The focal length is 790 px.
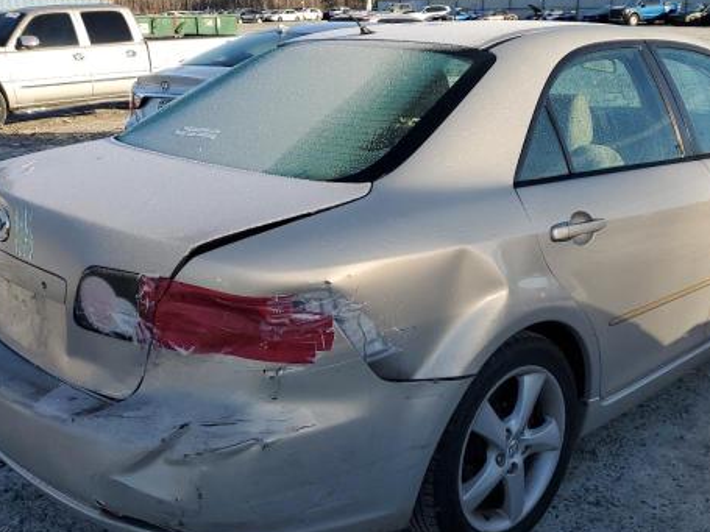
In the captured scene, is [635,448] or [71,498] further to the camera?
[635,448]

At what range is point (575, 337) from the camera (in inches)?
98.4

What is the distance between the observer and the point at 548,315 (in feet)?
7.58

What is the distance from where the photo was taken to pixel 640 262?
265cm

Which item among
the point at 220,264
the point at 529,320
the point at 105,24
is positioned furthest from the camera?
the point at 105,24

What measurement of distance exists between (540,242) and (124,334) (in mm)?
1178

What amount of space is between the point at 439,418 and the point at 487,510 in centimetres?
59

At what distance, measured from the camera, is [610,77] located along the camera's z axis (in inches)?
113

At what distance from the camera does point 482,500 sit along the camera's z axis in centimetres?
240

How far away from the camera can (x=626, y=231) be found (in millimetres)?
2576

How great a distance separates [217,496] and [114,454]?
0.86 ft

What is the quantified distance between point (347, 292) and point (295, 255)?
0.49 feet

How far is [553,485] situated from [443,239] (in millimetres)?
1057

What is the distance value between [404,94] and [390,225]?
2.06ft

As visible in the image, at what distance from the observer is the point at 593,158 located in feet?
8.67

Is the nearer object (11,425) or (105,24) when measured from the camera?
(11,425)

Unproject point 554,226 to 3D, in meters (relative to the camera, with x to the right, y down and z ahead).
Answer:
(0.60, -0.12, 2.34)

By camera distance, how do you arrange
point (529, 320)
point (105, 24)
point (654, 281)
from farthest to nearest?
point (105, 24) → point (654, 281) → point (529, 320)

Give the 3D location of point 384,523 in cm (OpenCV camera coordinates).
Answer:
(8, 69, 210)

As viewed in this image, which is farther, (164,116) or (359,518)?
(164,116)

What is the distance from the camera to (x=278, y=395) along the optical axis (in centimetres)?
183

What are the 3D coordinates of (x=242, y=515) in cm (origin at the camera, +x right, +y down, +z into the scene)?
(-26, 59, 188)

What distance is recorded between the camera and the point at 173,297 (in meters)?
1.84
